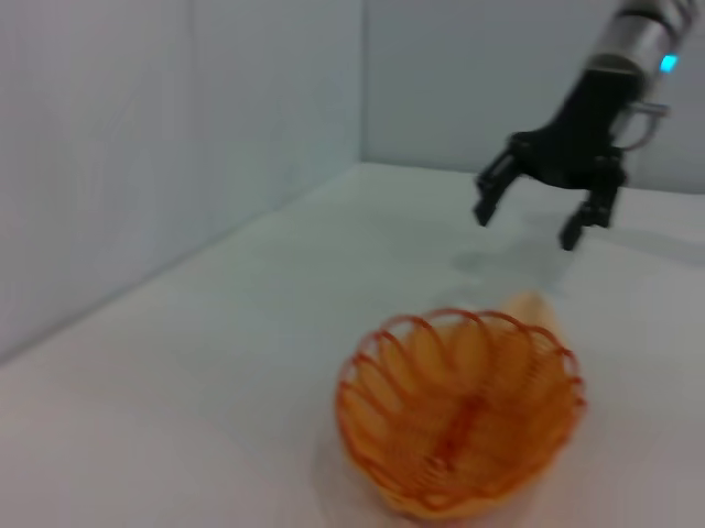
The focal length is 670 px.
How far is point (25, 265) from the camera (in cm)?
48.9
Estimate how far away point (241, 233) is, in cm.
72.1
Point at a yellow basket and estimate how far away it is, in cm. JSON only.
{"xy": [458, 402], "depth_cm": 42.5}
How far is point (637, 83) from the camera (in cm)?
49.5
